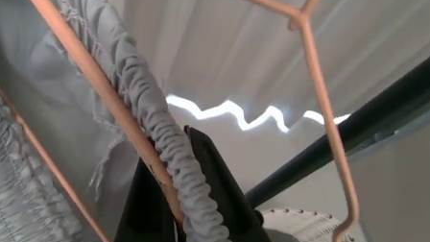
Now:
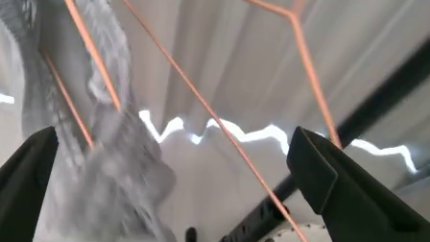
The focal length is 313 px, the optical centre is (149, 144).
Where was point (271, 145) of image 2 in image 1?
[228, 121]
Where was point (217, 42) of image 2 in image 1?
[170, 17]
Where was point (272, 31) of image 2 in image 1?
[227, 4]
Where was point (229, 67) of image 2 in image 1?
[184, 44]
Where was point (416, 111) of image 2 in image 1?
[361, 83]
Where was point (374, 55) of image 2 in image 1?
[327, 28]
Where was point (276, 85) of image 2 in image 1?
[232, 61]
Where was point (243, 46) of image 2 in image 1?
[197, 21]
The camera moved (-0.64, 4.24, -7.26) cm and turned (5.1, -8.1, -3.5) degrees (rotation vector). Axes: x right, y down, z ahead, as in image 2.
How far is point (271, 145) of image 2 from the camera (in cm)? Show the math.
Match in image 1: (228, 121)
Lens distortion: small
Corrected for the turn = (228, 121) rotated by (-5.1, 8.1, 3.5) degrees = (277, 155)
Shift in y = 155 - 145 = 10 px
Pixels from centre = 155 - 144 = 11 px
Depth = (focal length · move down - pixels from centre · move ahead) / shift = (313 · 4.24 - 11 · (-7.26)) / 10 = (1327.12 - (-79.86)) / 10 = 1406.98 / 10 = 140.7 cm
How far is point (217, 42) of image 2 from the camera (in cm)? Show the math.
Match in image 1: (170, 17)
Lens distortion: small
Corrected for the turn = (170, 17) rotated by (-5.1, 8.1, 3.5) degrees = (221, 49)
Shift in y = 49 - 42 = 7 px, too small to triangulate
Depth ≈ 99.3 cm
